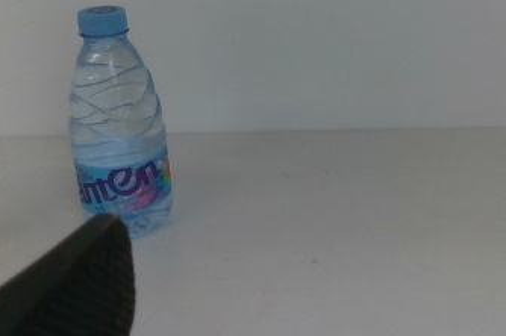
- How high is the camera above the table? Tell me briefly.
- The camera is at 262 millimeters.
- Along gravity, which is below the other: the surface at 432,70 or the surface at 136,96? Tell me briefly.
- The surface at 432,70 is lower.
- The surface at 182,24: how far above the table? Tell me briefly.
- It's 108 millimeters up.
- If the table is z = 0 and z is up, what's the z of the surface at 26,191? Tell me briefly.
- Its height is 0 millimeters.
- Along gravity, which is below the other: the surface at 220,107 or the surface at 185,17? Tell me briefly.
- The surface at 220,107 is lower.
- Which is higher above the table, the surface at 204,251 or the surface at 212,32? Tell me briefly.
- It's the surface at 212,32.
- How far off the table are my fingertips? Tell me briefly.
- The drop is 194 millimeters.
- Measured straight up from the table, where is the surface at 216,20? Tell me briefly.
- Its height is 111 millimeters.
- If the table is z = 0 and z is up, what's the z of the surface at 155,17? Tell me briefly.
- Its height is 116 millimeters.
